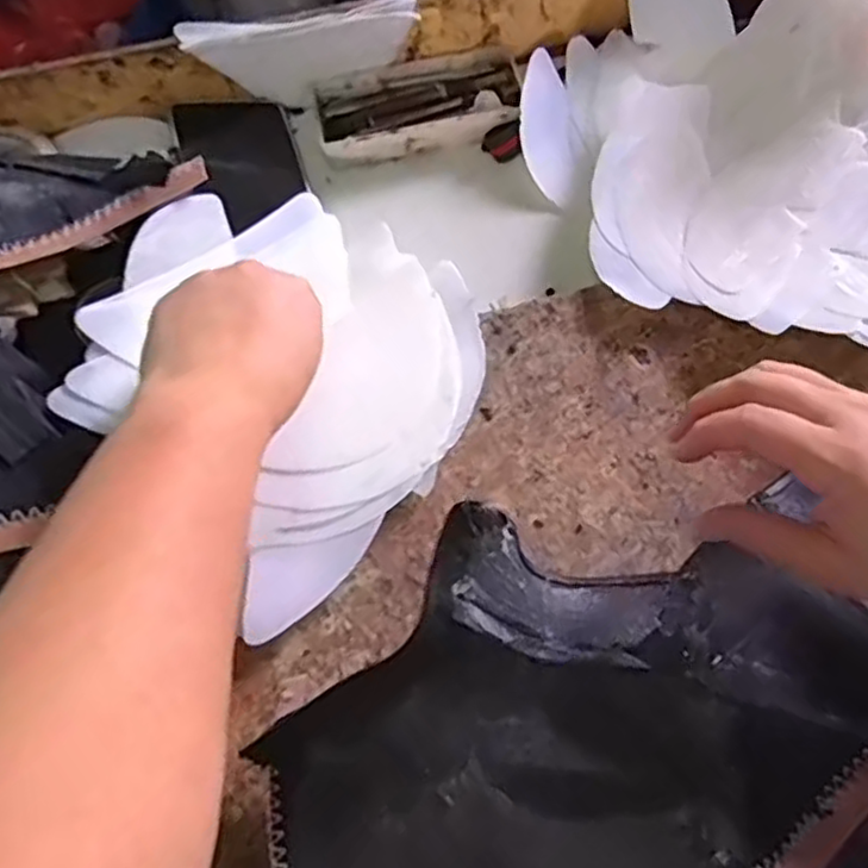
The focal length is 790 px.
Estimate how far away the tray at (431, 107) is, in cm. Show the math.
Endpoints: (319, 126), (521, 86)
Physical size ≈ 14.8 cm
Size in pixels = √((521 − 319)² + (126 − 86)²) = 206 px
Depth = focal length × physical size / size in pixels = 790 × 14.8 / 206 = 56.8 cm
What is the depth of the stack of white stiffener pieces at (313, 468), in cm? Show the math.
Endpoints: (308, 193), (251, 645)
Physical size ≈ 24.8 cm
Size in pixels = √((308 − 251)² + (645 − 193)²) = 456 px
Depth = focal length × physical size / size in pixels = 790 × 24.8 / 456 = 43.0 cm
